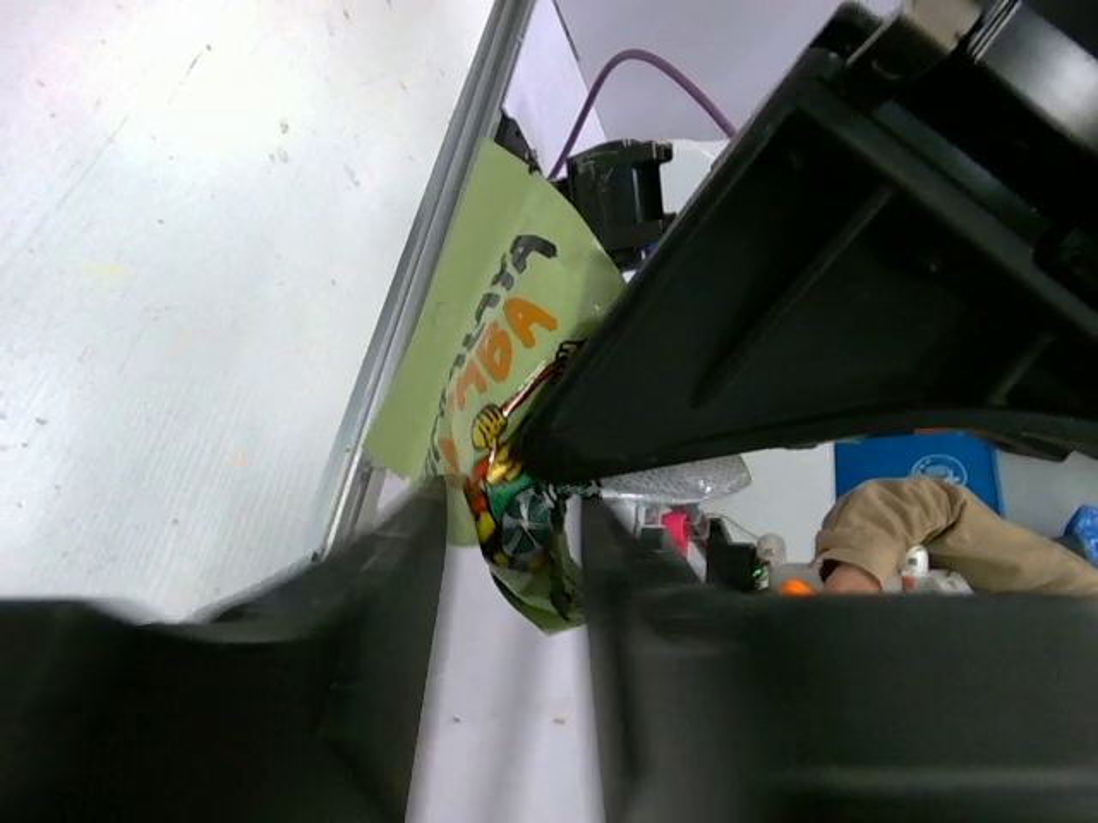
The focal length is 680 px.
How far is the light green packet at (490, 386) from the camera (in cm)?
14.1
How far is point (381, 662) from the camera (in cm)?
8.9
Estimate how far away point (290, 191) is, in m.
0.347
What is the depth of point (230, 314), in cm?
30.9
